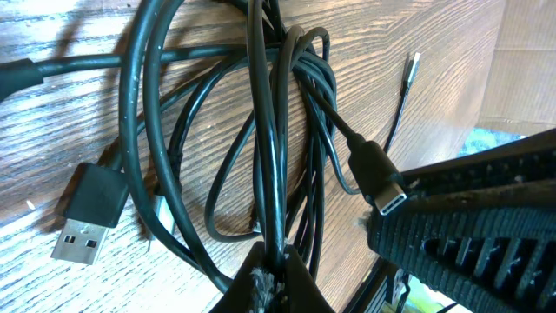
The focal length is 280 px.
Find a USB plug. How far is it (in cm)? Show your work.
Pixel: (97, 203)
Opposite edges: (76, 261), (108, 167)
Apparent size = √((108 − 76)² + (261 − 167)²) = 99 px
Actual size ≈ 3.4 cm
Distance = focal length × actual size ÷ apparent size = 280 × 3.4 ÷ 99 = 9.6 cm
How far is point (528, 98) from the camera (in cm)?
70.0
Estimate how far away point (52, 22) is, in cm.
7.8
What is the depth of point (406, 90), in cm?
29.3
